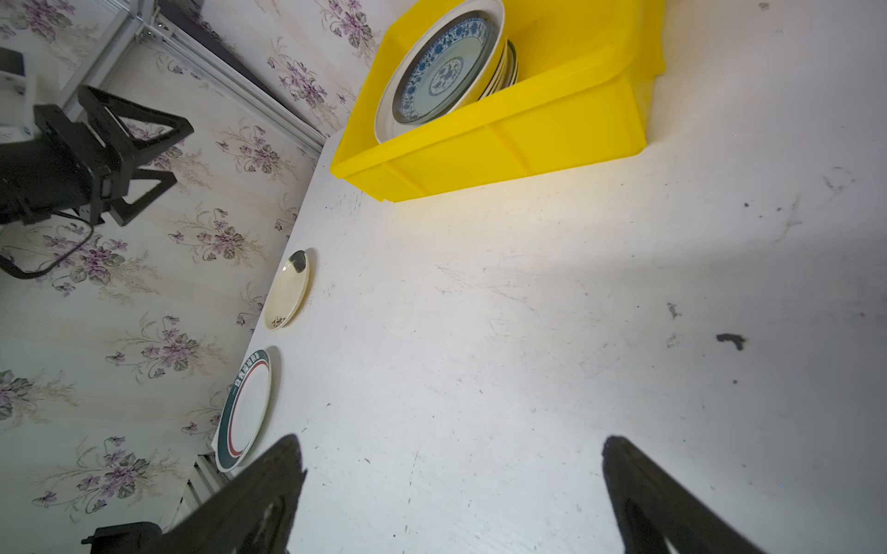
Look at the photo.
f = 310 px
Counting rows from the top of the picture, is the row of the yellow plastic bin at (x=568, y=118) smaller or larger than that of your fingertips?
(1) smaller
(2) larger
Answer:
1
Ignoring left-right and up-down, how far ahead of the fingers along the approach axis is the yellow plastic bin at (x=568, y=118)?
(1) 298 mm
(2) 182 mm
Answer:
2
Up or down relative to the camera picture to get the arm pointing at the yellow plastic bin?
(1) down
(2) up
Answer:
2
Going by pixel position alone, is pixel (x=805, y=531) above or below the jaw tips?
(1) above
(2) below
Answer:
2
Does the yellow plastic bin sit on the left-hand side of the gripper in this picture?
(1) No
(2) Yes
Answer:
1
